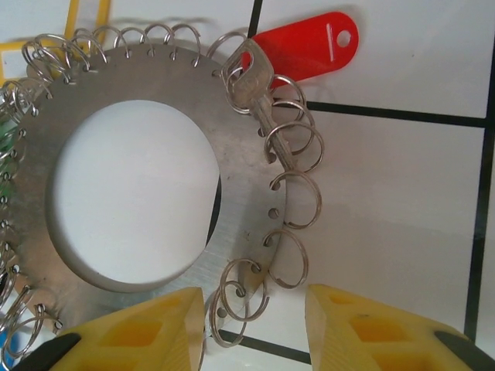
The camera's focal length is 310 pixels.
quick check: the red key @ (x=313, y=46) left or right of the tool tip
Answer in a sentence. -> Compared with the jaws, the red key @ (x=313, y=46) is off to the right.
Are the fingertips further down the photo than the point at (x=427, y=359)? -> No.
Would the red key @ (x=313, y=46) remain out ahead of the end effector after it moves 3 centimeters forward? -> yes
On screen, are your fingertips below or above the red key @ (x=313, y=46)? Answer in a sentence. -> In the image, the fingertips are below the red key @ (x=313, y=46).
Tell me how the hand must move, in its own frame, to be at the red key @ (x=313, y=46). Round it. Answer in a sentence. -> The TCP reaches the red key @ (x=313, y=46) after a tool-frame translation of 2 centimeters right, 7 centimeters up and 7 centimeters forward.
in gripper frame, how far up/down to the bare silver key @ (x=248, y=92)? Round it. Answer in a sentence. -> For the arm to point straight at the bare silver key @ (x=248, y=92), its up/down shift in the gripper's frame is 5 centimeters up.
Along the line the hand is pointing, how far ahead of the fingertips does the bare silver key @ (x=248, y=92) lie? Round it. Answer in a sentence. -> Along the gripper's pointing direction, the bare silver key @ (x=248, y=92) lies ahead of the fingertips by 7 centimeters.
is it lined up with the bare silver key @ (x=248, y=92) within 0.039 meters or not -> no
